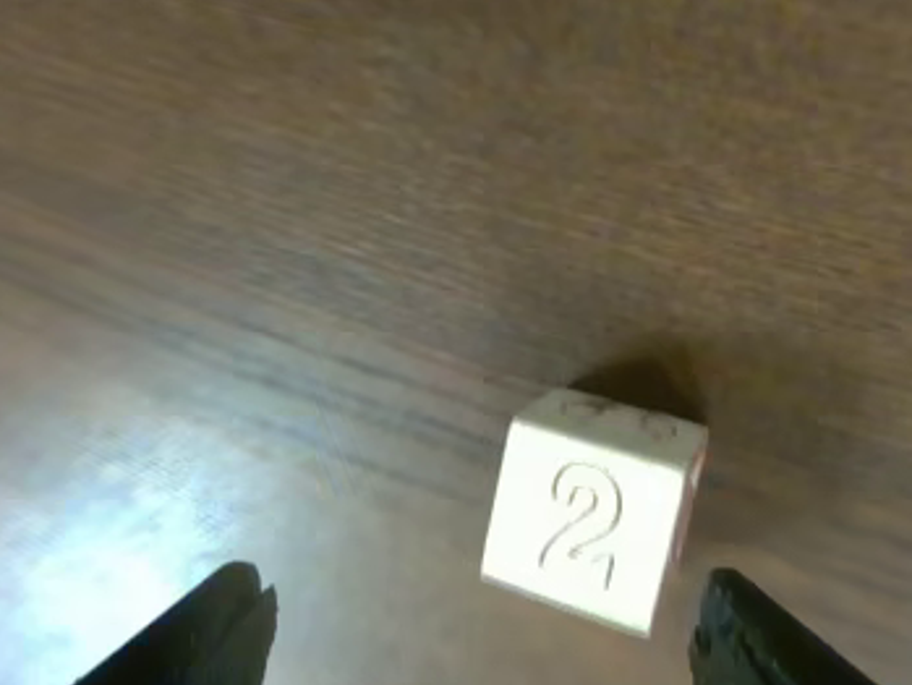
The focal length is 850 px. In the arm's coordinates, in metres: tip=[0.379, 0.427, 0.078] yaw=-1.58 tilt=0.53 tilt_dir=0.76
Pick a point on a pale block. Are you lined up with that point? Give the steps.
Pale block: at (602, 461)
Going straight down, the gripper lands at: (588, 493)
Offset right in the image ≈ 0.002 m
Offset up in the image ≈ 0.005 m
Image right, in the arm's axes = (cos(yaw), sin(yaw)) = (cos(-1.58), sin(-1.58)) = (-0.009, -1.000)
Image up, in the arm's axes = (-sin(yaw), cos(yaw)) = (1.000, -0.009)
Move = offset right * image right + offset up * image up = 0.002 * (-0.009, -1.000) + 0.005 * (1.000, -0.009) = (0.005, -0.002) m
Target = tip + move = (0.379, 0.427) + (0.005, -0.002) = (0.384, 0.425) m
Distance to move = sqrt(0.005^2 + (-0.002)^2) = 0.005 m
Lined up (within 0.02 m)? 0.005 < 0.02, so yes
